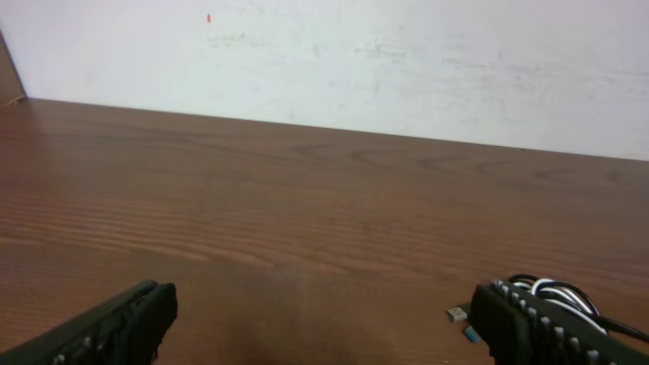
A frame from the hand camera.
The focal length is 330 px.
Seen from the camera, the surface at 111,171 lies at a depth of 0.424 m.
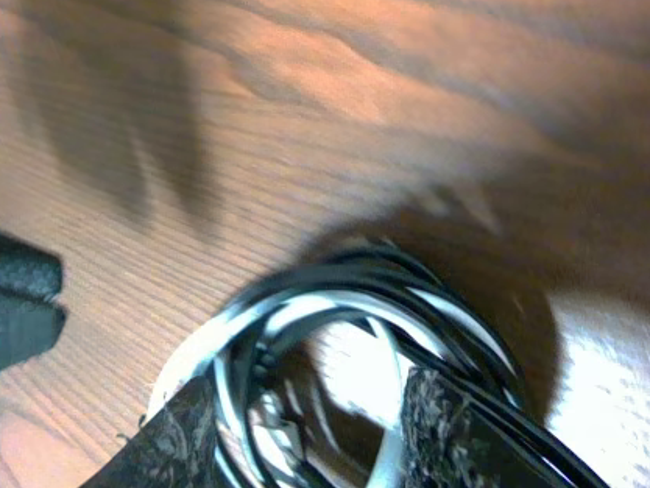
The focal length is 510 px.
Seen from the camera, the surface at 83,304 lies at a depth of 0.218 m.
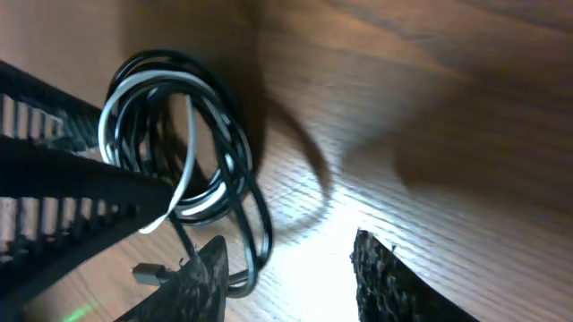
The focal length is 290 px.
Seen from the camera, the surface at 214,63 lies at a depth of 0.153 m.
